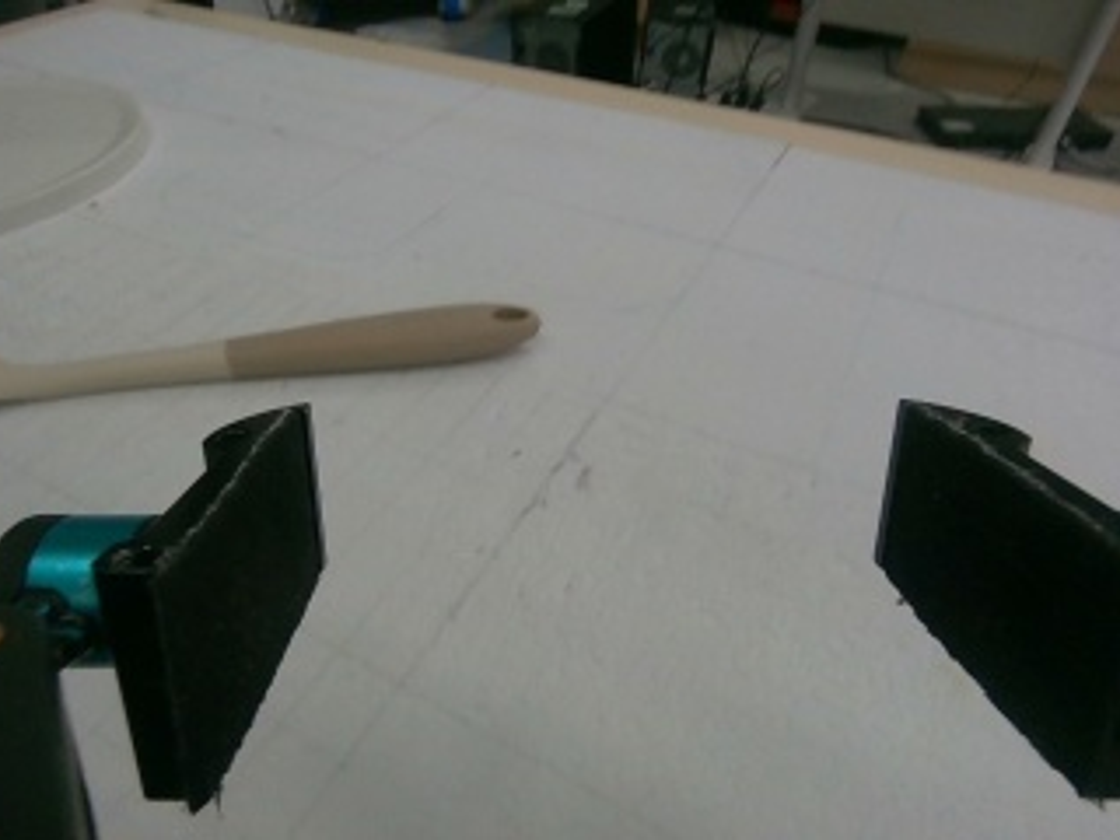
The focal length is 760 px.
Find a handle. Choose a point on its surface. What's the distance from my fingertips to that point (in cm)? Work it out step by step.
Where the fingertips would meet: pixel (580, 463), depth ≈ 11.2 cm
Handle: pixel (474, 330), depth ≈ 28.3 cm
Ahead = object depth - fingertip depth = 28.3 - 11.2 = 17.1 cm
Right of the fingertips ≈ -2.6 cm
Down from the fingertips ≈ -3.9 cm
Distance = √(ahead² + right² + down²) = √(17.1² + (-2.6)² + (-3.9)²) = 17.7 cm
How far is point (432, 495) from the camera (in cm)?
24.4
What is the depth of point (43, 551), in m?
0.075
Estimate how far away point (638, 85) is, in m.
1.726
